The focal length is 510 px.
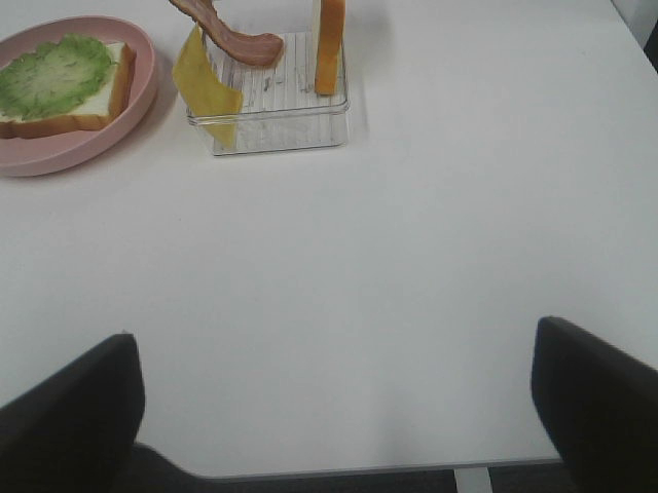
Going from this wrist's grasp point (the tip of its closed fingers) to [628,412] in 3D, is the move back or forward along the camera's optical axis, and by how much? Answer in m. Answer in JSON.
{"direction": "back", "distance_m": 0.034}

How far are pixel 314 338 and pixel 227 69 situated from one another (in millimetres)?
297

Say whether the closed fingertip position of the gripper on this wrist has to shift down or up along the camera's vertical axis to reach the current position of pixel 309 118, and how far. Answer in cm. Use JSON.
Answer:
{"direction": "up", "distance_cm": 12.0}

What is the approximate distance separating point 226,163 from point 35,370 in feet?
0.685

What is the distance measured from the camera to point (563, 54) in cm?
48.8

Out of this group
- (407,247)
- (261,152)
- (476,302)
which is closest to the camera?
(476,302)

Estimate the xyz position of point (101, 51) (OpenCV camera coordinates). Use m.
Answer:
(-0.219, -0.170, 0.499)

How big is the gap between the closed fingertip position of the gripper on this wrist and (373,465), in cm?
20.7

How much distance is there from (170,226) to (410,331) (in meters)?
0.205

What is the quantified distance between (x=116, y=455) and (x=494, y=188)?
13.93 inches

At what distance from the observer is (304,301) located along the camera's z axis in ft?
1.183

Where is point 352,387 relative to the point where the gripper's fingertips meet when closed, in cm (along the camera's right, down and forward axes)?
(1.5, 6.9, 20.3)

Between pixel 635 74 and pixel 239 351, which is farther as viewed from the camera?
pixel 635 74

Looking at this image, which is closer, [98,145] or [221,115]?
[221,115]

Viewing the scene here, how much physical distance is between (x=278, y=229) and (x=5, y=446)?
32.5cm

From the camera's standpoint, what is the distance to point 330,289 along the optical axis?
1.197 ft

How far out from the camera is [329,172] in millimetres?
428

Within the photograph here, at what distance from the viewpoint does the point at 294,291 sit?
366 millimetres

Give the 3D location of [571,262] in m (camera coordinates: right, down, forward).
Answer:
(0.169, 0.024, 0.362)

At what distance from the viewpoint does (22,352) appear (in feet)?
1.167

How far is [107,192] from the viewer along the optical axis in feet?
1.426

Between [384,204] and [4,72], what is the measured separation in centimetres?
38.7

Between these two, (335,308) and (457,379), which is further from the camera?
(335,308)

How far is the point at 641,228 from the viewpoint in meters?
0.373

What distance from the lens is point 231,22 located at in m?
0.573

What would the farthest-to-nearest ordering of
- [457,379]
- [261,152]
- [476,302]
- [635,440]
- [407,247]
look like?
[261,152], [407,247], [476,302], [457,379], [635,440]

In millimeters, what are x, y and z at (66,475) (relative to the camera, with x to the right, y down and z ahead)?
(-45, 42, 88)
